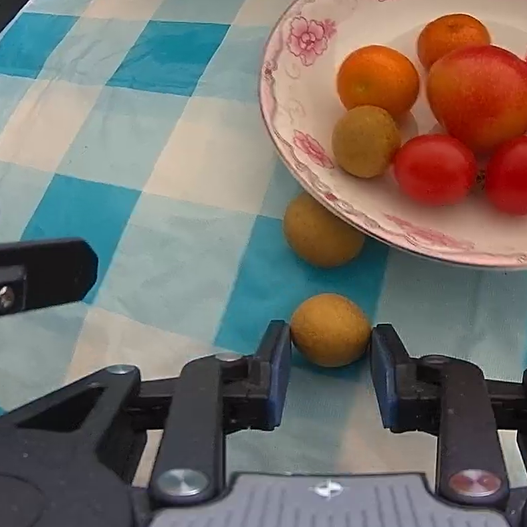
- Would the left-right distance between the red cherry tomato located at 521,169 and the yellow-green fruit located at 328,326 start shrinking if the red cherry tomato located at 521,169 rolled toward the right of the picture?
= no
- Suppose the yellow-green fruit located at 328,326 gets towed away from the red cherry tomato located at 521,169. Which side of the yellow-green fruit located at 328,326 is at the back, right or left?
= right
